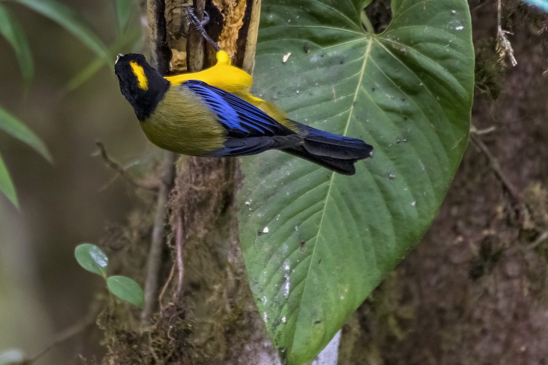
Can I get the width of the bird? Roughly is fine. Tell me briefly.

Around 0.06 metres, I'd say.

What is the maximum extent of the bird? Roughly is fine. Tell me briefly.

Roughly 0.16 metres at its longest.

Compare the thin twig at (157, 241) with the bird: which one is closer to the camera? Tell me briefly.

Looks like the bird.

